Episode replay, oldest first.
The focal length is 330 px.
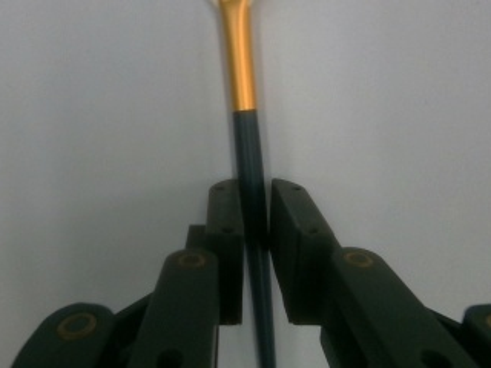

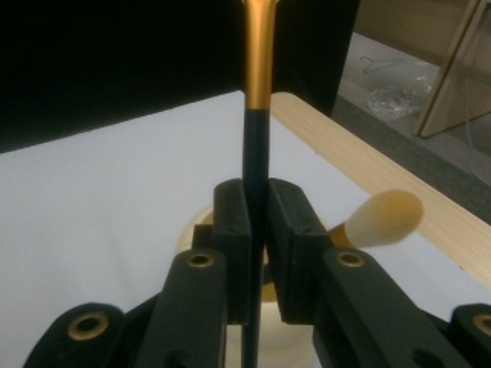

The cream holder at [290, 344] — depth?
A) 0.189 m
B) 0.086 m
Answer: A)
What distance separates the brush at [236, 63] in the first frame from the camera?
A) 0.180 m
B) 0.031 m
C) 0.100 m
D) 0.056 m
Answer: C)
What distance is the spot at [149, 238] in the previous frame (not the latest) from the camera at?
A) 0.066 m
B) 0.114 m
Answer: B)
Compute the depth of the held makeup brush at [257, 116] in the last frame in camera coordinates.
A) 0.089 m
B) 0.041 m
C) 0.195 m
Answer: A)
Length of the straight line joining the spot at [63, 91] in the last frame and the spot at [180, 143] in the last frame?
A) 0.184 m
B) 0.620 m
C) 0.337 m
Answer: A)
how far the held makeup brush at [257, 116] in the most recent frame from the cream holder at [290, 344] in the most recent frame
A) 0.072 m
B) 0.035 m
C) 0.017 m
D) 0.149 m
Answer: D)
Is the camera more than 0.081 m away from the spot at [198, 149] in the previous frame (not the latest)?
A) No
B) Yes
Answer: B)
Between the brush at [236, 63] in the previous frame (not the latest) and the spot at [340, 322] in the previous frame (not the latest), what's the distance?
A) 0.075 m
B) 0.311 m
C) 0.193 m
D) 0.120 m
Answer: A)
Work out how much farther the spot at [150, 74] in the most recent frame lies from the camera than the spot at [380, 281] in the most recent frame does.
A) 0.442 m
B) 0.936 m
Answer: A)
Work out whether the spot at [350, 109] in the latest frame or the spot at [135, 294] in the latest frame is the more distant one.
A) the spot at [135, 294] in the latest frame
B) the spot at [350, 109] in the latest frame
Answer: B)
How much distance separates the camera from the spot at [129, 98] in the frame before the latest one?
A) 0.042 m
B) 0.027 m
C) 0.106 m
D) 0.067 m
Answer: C)
